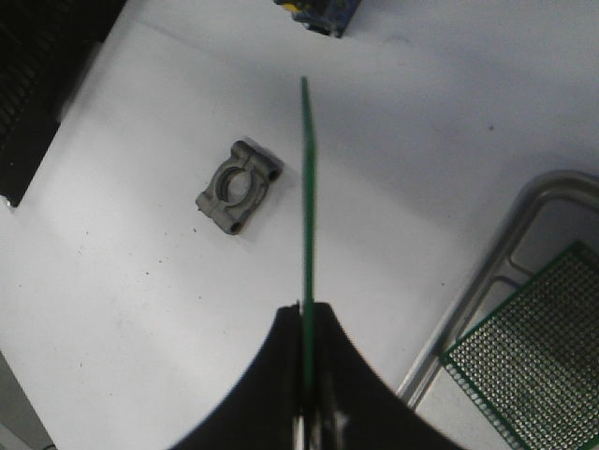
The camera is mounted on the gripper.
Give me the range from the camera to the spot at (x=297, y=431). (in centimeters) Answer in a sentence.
The camera sees the spot at (x=297, y=431) at a depth of 6.9 centimeters.
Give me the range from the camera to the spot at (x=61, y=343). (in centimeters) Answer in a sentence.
The camera sees the spot at (x=61, y=343) at a depth of 36.3 centimeters.
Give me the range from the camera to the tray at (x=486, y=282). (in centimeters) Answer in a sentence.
The camera sees the tray at (x=486, y=282) at a depth of 21.1 centimeters.
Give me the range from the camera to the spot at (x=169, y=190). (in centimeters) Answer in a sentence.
The camera sees the spot at (x=169, y=190) at a depth of 33.8 centimeters.
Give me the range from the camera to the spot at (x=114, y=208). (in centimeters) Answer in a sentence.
The camera sees the spot at (x=114, y=208) at a depth of 36.7 centimeters.
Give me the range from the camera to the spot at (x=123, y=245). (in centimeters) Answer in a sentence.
The camera sees the spot at (x=123, y=245) at a depth of 35.2 centimeters.
